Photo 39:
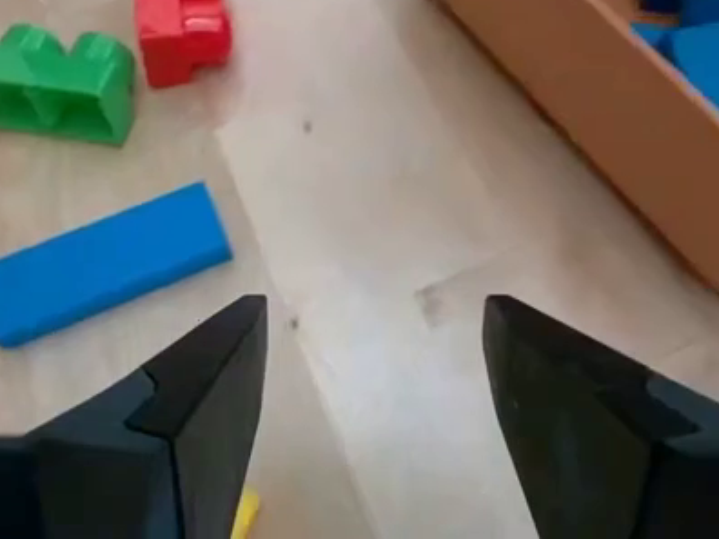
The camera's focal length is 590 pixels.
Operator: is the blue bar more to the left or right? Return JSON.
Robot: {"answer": "left"}
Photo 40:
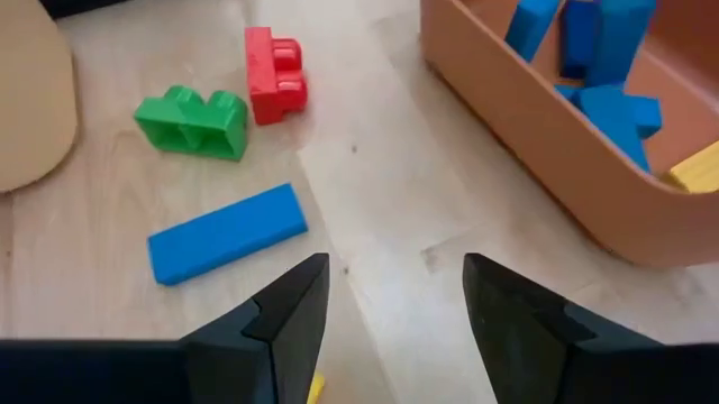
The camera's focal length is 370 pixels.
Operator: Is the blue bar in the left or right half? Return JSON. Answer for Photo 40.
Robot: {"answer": "left"}
